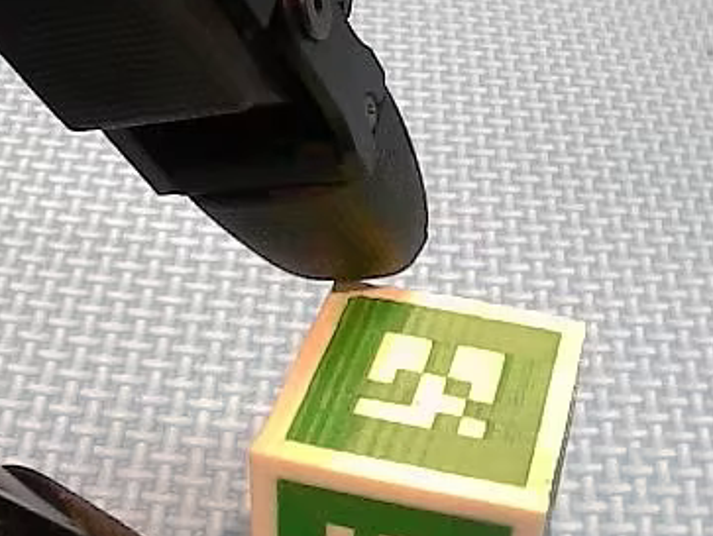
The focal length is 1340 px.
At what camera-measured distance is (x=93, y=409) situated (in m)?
0.189

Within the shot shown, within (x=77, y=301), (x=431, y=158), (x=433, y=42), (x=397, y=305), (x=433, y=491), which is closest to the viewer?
(x=433, y=491)

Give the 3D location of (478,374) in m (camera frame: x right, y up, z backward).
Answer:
(0.014, -0.012, -0.147)

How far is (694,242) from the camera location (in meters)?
0.234

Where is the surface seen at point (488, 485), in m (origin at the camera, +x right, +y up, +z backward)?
(0.014, -0.022, -0.133)

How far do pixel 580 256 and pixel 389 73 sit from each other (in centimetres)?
6.7

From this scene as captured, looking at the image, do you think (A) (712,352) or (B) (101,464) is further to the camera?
(A) (712,352)

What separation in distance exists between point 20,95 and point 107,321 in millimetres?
73

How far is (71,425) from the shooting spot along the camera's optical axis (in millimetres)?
186

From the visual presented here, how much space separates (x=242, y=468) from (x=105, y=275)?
0.158 ft

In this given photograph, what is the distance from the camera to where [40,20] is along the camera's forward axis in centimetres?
11.1

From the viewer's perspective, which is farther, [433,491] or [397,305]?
[397,305]

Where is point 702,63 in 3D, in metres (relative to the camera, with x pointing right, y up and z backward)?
(0.081, 0.047, -0.291)

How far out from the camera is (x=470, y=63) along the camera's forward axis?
280 mm

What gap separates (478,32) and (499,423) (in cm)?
16.7

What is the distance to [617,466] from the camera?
18.7 cm

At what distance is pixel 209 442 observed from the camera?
186 millimetres

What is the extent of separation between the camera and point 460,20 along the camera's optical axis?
0.296 metres

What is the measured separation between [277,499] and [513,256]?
0.321ft

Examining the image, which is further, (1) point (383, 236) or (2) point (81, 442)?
(2) point (81, 442)

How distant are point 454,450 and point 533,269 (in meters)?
0.090

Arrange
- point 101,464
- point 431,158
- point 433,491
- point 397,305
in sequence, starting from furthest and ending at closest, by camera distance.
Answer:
point 431,158, point 101,464, point 397,305, point 433,491

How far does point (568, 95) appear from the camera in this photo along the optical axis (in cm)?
27.3
